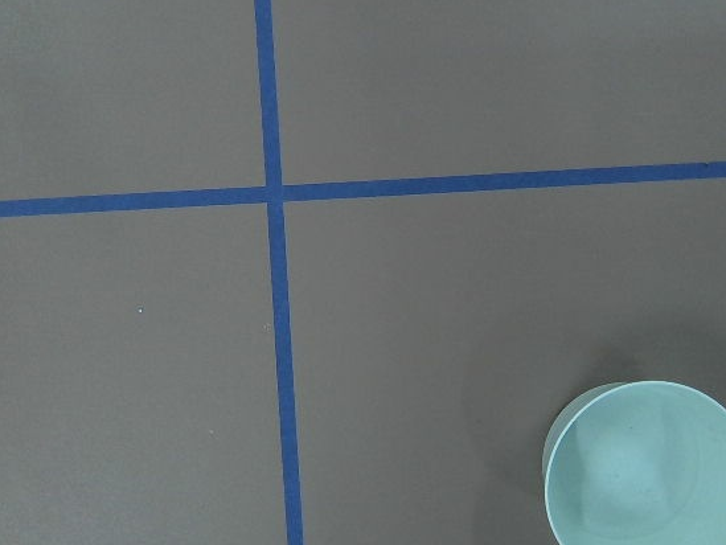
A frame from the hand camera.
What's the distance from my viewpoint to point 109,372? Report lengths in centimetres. Around 38.8 cm.
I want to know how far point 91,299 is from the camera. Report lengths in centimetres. It's 38.6 cm away.
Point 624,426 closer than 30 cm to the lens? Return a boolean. false
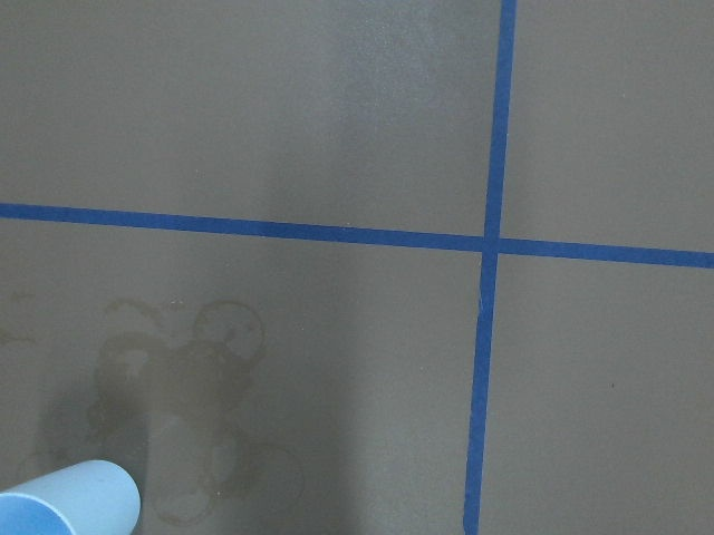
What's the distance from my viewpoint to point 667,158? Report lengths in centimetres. Around 32.7 cm.
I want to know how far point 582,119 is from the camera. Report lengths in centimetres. It's 33.0 cm away.
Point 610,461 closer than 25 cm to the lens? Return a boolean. false
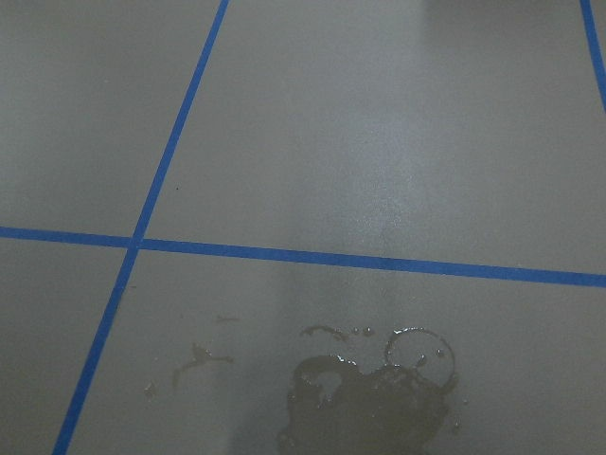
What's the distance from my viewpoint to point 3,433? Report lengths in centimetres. Around 30.2 cm.
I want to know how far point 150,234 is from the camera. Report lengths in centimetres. It's 36.9 cm away.
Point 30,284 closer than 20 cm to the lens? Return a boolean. false
